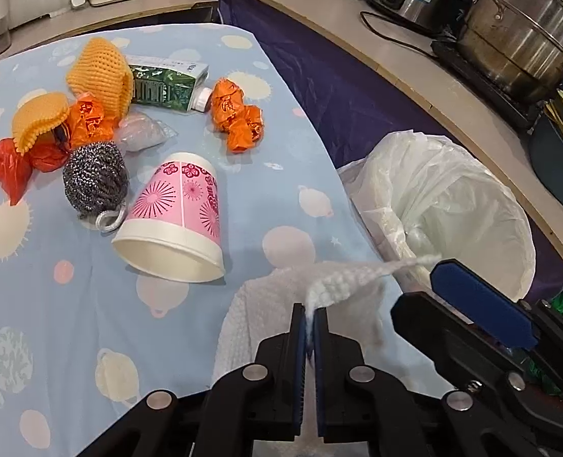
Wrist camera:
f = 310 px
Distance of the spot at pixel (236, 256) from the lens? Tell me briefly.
Maybe 255 mm.

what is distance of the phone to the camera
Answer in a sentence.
I can't see the phone here.

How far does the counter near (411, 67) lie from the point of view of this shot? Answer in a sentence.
It's about 493 mm away.

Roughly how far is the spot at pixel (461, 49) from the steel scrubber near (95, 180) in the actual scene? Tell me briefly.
Somewhere around 722 mm.

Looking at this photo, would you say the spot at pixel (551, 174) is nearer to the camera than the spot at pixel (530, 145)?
yep

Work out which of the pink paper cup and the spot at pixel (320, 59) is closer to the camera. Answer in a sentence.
It looks like the pink paper cup is nearer.

